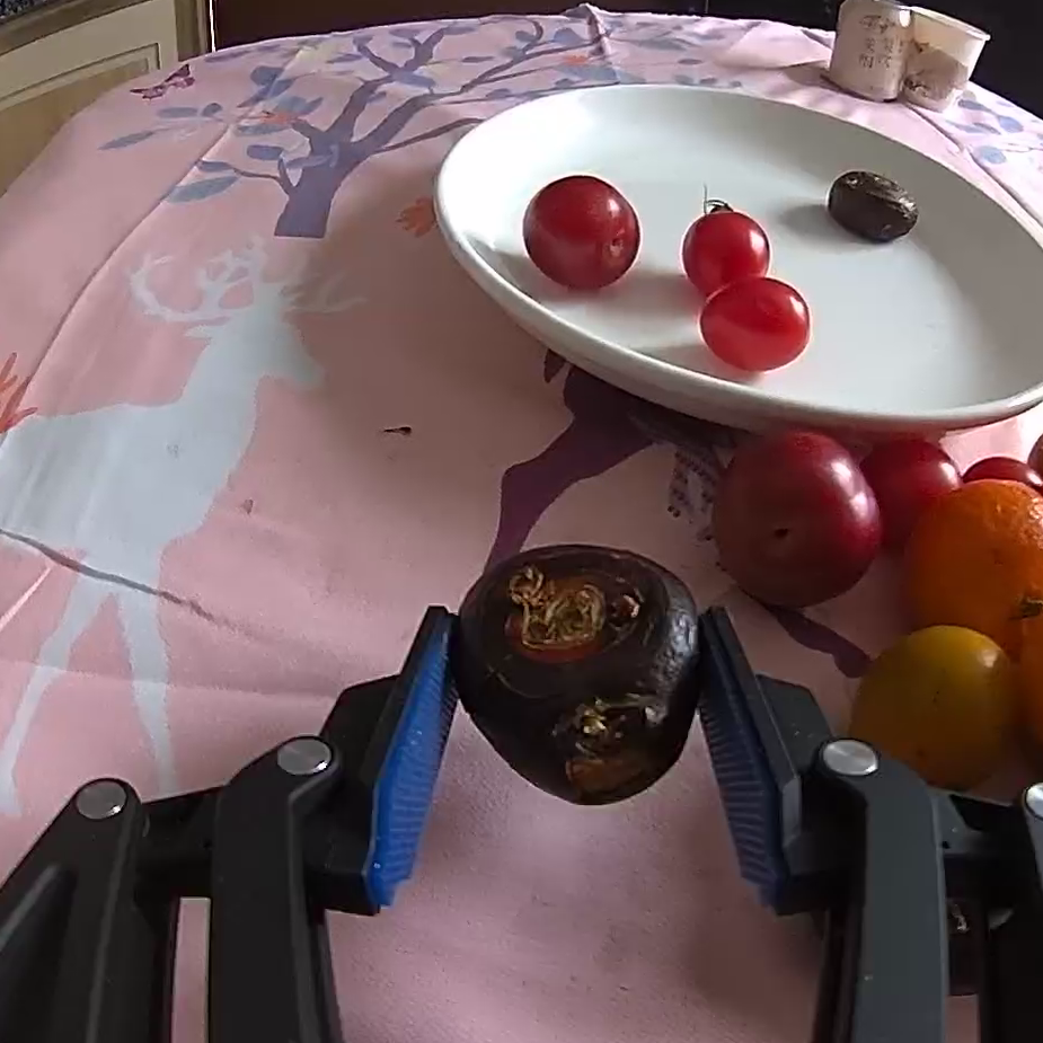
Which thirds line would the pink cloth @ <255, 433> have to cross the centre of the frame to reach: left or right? Right
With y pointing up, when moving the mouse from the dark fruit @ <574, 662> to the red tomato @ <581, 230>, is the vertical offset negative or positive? Positive
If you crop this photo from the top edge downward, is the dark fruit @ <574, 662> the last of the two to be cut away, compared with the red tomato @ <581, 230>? Yes
